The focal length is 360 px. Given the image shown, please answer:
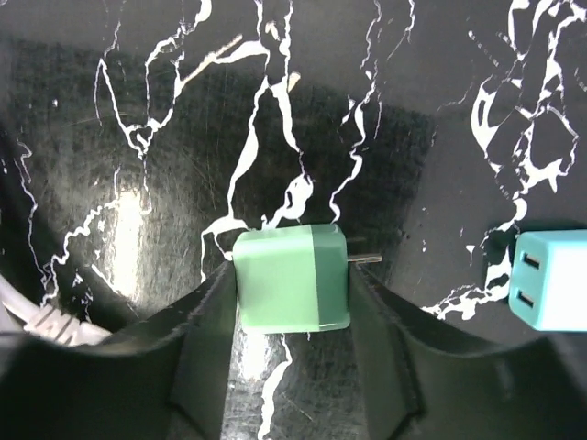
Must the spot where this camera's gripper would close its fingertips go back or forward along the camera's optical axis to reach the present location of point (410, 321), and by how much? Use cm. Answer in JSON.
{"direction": "back", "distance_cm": 6.4}

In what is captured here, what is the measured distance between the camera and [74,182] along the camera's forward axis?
0.157 m

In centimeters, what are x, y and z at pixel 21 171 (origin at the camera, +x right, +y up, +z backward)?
(-12.1, 2.3, -15.6)

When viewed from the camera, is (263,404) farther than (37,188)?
Yes

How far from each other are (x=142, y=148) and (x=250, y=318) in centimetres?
8.6

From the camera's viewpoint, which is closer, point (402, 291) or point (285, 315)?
point (285, 315)

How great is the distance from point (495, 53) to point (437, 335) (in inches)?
5.31

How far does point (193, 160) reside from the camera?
157 millimetres

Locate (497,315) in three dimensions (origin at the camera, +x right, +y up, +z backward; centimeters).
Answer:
(10.0, -4.6, -17.8)

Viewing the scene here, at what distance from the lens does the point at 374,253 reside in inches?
6.65

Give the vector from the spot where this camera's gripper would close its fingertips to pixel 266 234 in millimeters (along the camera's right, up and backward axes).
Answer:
(-11, 15, -3)

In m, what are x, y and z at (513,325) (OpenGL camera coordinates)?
(0.109, -0.051, -0.179)

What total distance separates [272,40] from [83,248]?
0.411 feet

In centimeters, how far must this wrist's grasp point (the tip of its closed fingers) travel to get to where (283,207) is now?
3.0

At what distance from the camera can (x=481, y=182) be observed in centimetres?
16.3

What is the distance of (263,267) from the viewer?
14.1cm

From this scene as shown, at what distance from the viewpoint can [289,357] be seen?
0.179m

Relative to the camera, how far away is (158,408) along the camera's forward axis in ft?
0.201

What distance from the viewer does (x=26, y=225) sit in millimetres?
161

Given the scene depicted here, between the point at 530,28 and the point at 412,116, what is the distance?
0.198ft

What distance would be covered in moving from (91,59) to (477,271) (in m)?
0.197

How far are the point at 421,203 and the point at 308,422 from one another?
0.127 m

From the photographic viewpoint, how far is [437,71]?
6.00 inches

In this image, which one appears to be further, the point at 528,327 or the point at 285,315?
the point at 528,327

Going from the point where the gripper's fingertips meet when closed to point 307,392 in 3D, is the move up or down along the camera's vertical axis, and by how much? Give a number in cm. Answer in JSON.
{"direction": "down", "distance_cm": 6.7}
